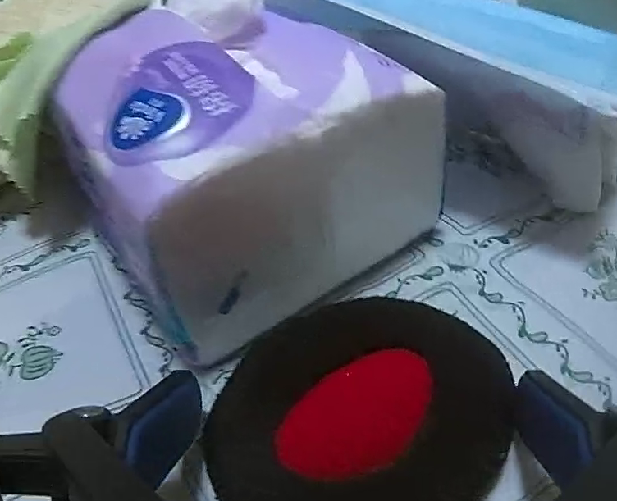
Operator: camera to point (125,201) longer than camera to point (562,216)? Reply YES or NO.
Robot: NO.
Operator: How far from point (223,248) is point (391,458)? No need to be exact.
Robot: roughly 0.07 m
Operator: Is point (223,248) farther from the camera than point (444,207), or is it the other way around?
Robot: Point (444,207) sits farther back.
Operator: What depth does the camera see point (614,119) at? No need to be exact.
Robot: Maybe 0.16 m.
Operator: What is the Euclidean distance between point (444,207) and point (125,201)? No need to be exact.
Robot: Estimated: 0.12 m.
